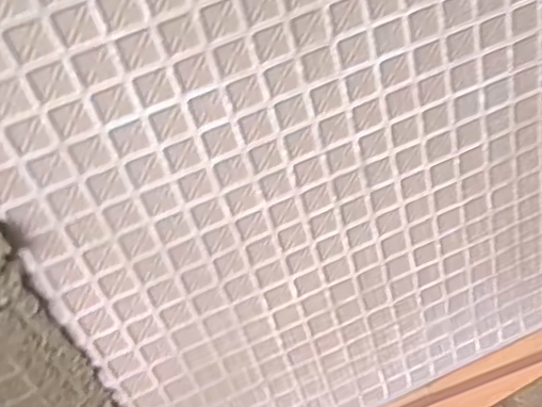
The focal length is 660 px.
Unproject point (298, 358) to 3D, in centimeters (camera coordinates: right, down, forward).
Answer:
(2.3, 12.8, 54.6)

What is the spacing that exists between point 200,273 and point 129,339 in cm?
7.2

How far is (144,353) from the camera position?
49.1cm

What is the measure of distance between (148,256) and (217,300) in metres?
0.069

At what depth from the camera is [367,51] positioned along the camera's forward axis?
1.337ft

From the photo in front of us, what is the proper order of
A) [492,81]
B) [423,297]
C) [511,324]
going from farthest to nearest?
[511,324] → [423,297] → [492,81]

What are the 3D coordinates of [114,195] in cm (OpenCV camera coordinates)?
(-9.6, -0.5, 41.2)

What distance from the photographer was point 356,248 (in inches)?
19.66

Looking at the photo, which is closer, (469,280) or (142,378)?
(142,378)

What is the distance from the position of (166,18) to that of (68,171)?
4.25 inches

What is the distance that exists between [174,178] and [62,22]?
0.382ft

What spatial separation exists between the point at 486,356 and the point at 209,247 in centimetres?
33.9

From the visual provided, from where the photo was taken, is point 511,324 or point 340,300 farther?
point 511,324

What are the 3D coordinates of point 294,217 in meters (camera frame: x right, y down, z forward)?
(0.017, 0.010, 0.464)

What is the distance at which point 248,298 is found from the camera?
1.615ft

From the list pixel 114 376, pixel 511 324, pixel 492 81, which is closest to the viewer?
pixel 492 81

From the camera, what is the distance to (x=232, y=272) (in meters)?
0.474

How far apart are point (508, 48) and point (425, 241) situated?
0.536ft

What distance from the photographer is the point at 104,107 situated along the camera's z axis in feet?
1.238

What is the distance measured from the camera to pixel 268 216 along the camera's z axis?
45.6 centimetres

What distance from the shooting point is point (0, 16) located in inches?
13.18

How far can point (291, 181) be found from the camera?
446 millimetres

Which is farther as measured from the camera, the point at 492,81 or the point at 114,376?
the point at 114,376
